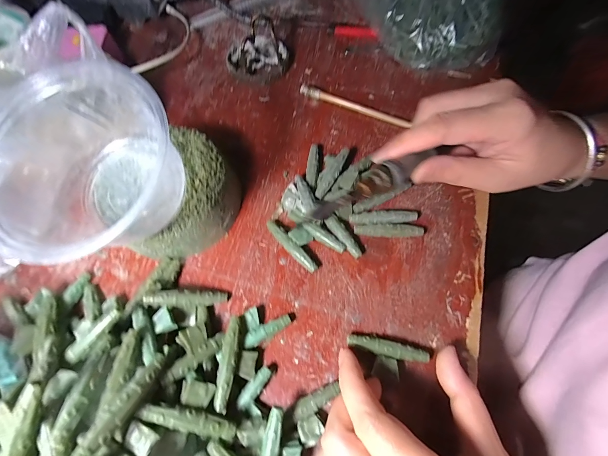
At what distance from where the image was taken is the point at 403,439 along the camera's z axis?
5.42 inches

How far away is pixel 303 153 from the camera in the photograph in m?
0.274

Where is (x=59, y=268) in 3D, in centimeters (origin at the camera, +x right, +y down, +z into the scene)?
(-20.1, 3.3, 23.0)

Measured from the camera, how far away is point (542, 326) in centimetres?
24.3

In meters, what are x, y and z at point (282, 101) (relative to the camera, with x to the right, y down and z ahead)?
(-0.023, -0.137, 0.303)

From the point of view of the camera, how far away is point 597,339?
0.555 ft

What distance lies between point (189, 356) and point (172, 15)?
0.407 metres

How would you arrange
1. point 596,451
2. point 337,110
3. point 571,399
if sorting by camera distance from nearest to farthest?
1. point 596,451
2. point 571,399
3. point 337,110

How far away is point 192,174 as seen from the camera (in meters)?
0.215

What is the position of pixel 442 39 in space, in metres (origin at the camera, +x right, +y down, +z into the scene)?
(0.137, -0.187, 0.279)

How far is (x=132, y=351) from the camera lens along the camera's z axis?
0.171 m

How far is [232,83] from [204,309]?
0.807 feet

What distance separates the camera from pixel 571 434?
0.535 feet

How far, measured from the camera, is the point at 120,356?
0.167 metres

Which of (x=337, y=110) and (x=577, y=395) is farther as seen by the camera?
(x=337, y=110)

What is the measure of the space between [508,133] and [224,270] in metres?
0.223

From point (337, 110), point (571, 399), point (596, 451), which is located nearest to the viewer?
point (596, 451)

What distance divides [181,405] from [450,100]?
0.853ft

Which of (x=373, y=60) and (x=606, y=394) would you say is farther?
(x=373, y=60)

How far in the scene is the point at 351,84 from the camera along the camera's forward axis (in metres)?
0.312

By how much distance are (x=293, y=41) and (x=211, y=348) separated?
1.132ft

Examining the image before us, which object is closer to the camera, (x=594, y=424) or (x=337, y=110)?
(x=594, y=424)

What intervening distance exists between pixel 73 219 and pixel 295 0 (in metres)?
0.366
